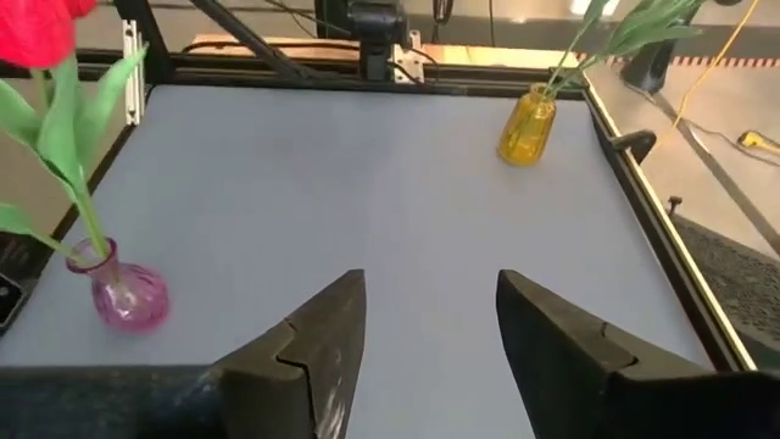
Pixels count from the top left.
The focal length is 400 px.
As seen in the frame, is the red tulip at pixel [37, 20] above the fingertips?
Yes.
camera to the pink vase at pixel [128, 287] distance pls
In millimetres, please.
The pink vase at pixel [128, 287] sits about 355 millimetres away.
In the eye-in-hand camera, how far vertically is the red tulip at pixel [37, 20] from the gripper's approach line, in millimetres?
Roughly 78 millimetres up.
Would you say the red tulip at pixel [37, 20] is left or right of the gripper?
Pretty sure it's left.
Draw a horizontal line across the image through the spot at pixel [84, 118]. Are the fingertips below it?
Yes.
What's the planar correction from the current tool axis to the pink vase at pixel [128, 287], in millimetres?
The alignment correction needed for the pink vase at pixel [128, 287] in the gripper's frame is 253 millimetres to the left and 124 millimetres down.
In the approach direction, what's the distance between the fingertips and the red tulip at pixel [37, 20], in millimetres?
It's 94 millimetres.
